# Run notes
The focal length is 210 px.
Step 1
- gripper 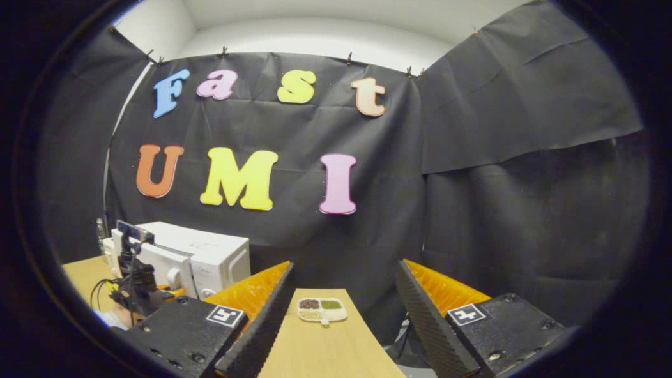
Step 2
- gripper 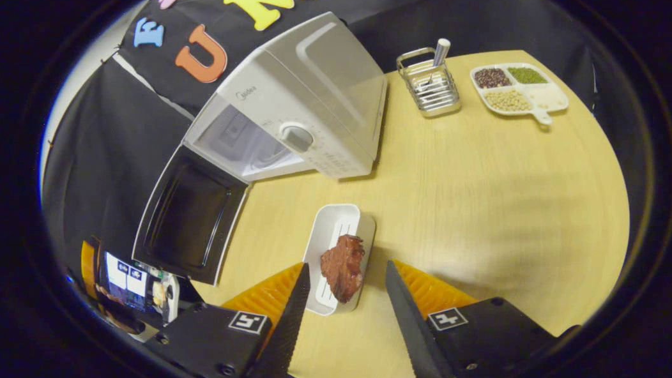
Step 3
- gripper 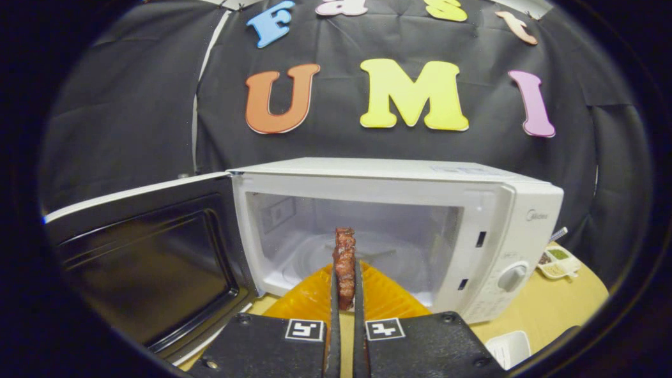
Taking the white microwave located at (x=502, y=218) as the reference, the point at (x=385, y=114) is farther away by 0.444 m.
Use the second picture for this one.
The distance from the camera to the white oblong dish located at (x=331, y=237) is 0.283 m.
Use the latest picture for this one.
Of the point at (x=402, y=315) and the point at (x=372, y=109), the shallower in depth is the point at (x=402, y=315).
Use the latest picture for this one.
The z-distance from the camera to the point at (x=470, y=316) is 0.178 m.
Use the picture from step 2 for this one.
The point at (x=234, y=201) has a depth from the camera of 0.525 m.
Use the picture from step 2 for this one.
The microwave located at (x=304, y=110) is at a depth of 0.199 m.
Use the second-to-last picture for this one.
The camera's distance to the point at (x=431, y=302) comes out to 0.082 m.
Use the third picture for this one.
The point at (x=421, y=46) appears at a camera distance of 0.518 m.
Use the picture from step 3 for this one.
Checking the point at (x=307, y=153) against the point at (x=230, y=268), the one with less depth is the point at (x=230, y=268).
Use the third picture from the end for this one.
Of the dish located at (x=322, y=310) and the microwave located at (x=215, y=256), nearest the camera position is the microwave.
